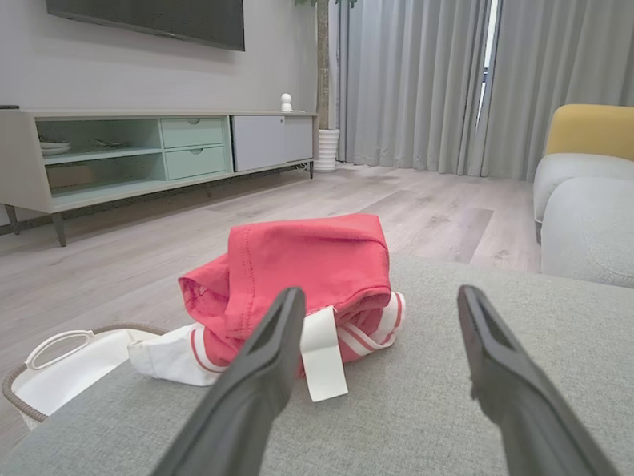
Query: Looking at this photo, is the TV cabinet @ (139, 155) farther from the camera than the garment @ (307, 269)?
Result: Yes
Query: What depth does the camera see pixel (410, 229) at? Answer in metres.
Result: The camera is separated from pixel (410, 229) by 1.906 metres.
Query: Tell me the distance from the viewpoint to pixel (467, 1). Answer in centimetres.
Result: The distance from the camera to pixel (467, 1) is 325.7 centimetres.
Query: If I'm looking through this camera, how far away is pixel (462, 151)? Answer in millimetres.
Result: From the viewpoint of this photo, pixel (462, 151) is 3563 millimetres away.
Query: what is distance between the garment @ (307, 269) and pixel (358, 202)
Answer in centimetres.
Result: The vector from the garment @ (307, 269) to pixel (358, 202) has a length of 220.6 centimetres.
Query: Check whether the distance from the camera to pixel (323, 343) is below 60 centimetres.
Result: Yes
